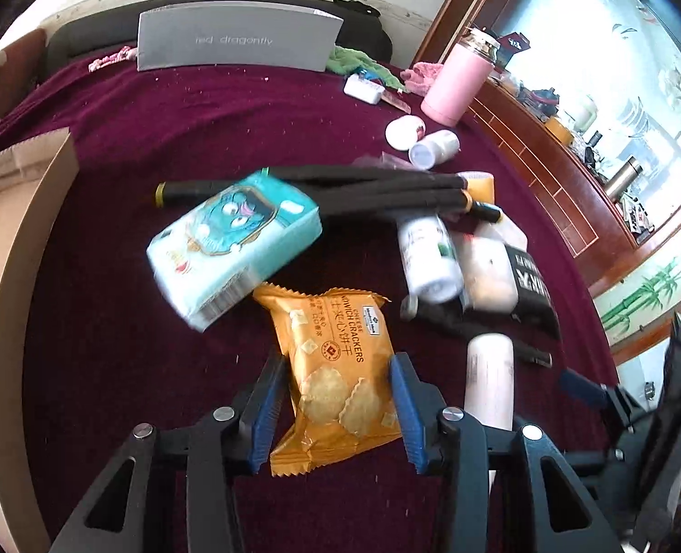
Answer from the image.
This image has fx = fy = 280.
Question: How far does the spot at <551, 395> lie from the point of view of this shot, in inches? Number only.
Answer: 7.3

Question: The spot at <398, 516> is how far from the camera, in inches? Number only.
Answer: 4.2

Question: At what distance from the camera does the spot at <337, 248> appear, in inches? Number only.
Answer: 7.3

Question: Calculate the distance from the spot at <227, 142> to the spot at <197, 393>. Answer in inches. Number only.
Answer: 8.0

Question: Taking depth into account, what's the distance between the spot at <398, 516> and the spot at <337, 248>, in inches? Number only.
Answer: 6.7

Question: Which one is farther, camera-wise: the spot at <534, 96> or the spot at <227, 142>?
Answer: spot at <534, 96>

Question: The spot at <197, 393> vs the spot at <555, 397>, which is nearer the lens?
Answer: spot at <197, 393>

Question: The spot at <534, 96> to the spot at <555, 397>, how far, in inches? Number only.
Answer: 44.8

